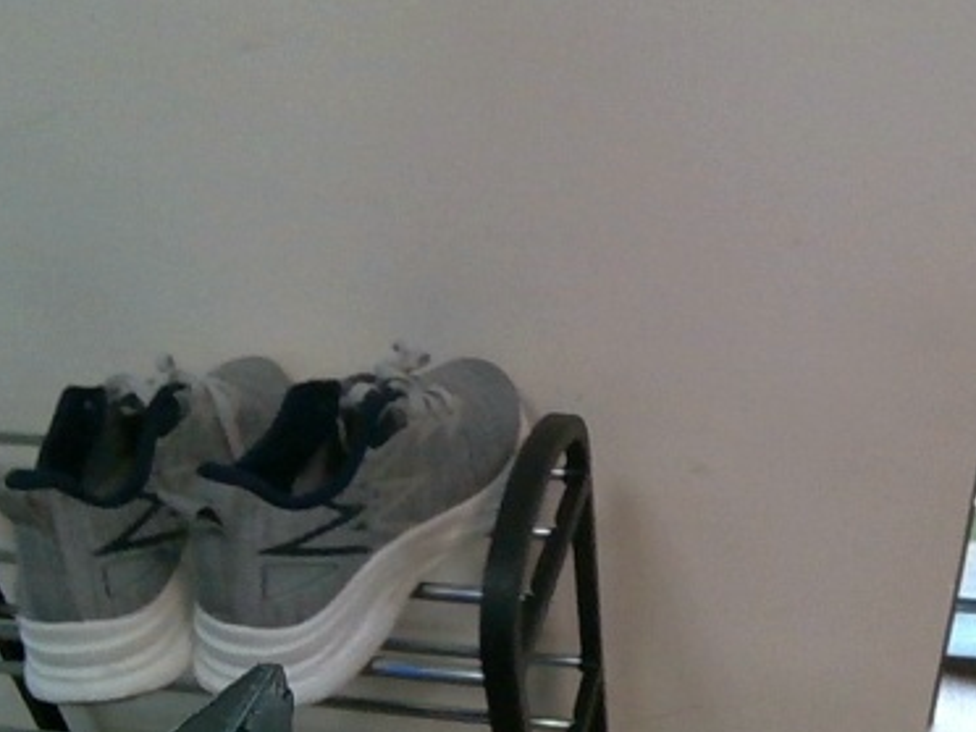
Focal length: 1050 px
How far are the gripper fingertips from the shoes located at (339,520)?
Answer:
403 millimeters
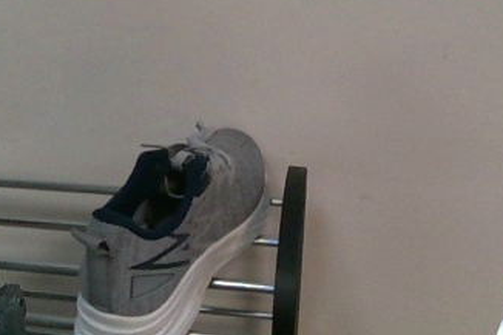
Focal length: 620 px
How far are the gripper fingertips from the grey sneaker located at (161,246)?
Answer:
347 millimeters
